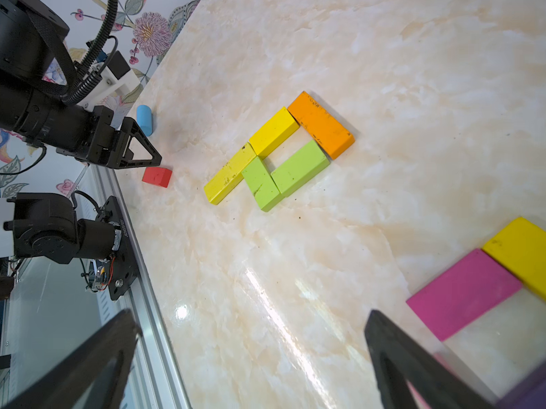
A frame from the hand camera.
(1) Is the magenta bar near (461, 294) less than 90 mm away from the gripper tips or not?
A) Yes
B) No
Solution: B
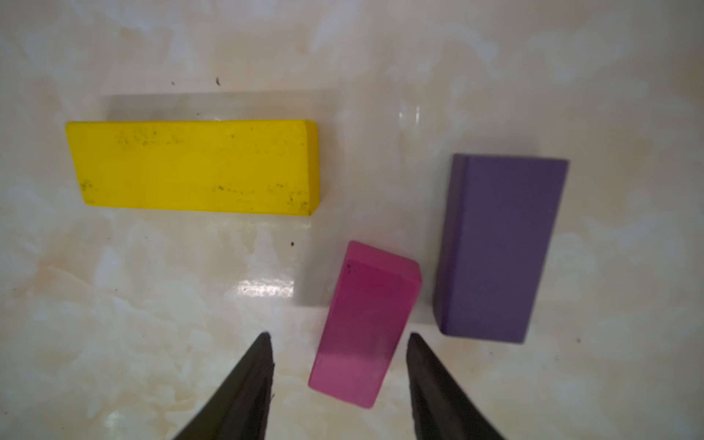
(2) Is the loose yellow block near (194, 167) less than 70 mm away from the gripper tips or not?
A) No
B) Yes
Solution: A
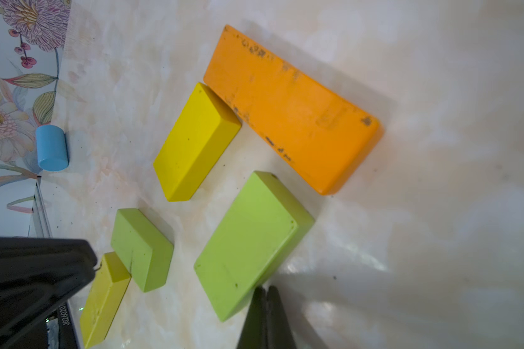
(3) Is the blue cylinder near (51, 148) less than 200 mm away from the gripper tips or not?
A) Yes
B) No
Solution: B
